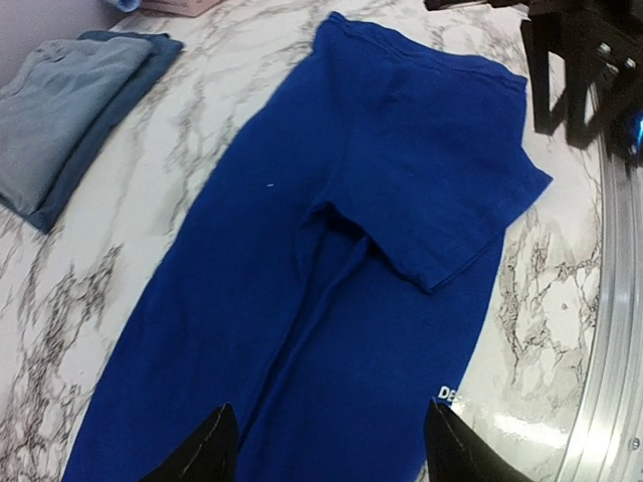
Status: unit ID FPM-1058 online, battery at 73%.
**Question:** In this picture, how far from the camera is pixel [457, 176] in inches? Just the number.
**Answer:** 9.8

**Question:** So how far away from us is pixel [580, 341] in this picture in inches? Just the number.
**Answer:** 8.1

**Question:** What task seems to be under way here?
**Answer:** A piece of fabric seems to be being folded.

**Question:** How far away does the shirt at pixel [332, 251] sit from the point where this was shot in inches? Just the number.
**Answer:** 8.9

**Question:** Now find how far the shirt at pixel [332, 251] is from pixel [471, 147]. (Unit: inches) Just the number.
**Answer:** 5.9

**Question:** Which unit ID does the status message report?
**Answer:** FPM-1058

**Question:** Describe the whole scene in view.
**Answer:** A dark blue piece of fabric, partly folded over itself, lies on a white surface with grey marbled veining. Folded cloth in grey-blue and darker blue sits at the upper left. Black gripper parts show at the bottom edge and the upper right, and a shiny metallic strip runs along the right side.

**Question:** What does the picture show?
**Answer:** It shows a partly folded blue cloth on a marble-patterned surface, with black gripper parts around it.

